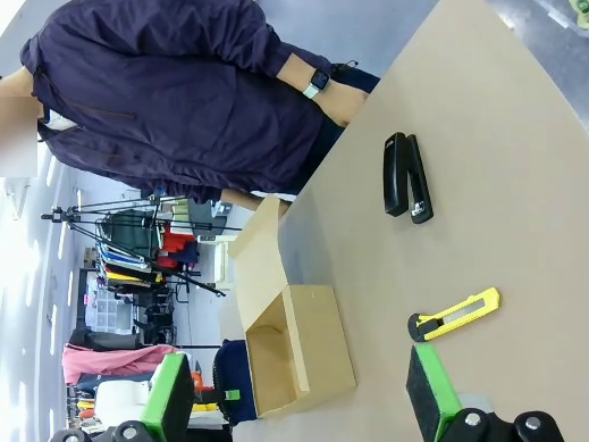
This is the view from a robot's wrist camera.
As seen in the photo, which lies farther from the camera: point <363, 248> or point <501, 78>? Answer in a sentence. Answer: Looking at point <363, 248> and point <501, 78>, the one further back is point <363, 248>.
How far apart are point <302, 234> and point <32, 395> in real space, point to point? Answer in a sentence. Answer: A straight line from point <302, 234> to point <32, 395> would be 582.1 cm long.
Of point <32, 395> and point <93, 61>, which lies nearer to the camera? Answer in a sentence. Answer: Checking point <32, 395> against point <93, 61>, the one with less depth is point <93, 61>.
